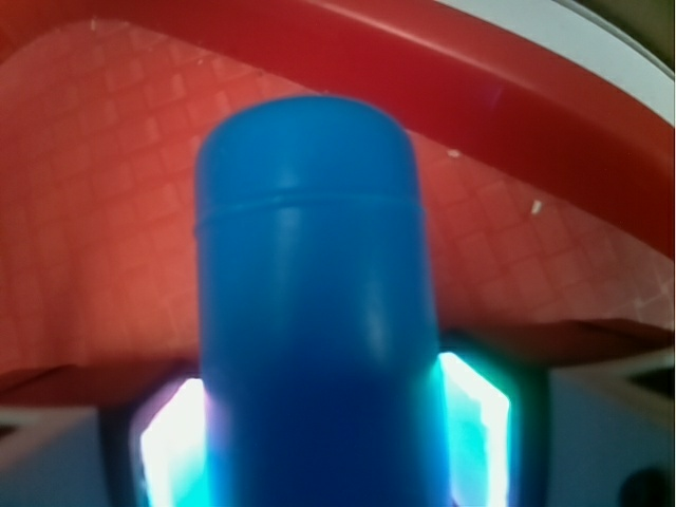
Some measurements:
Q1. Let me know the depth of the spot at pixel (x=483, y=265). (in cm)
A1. ~6.7 centimeters

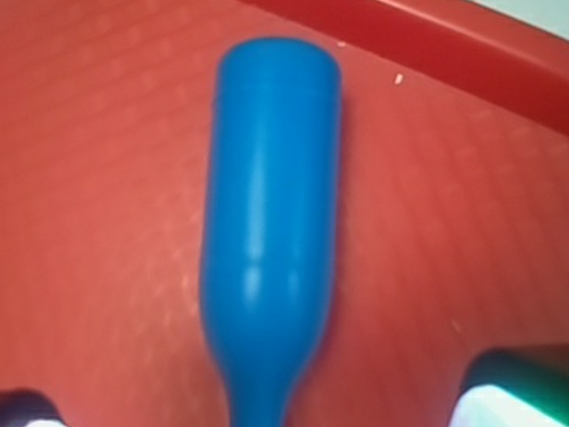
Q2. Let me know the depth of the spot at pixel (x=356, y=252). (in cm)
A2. ~14.2 centimeters

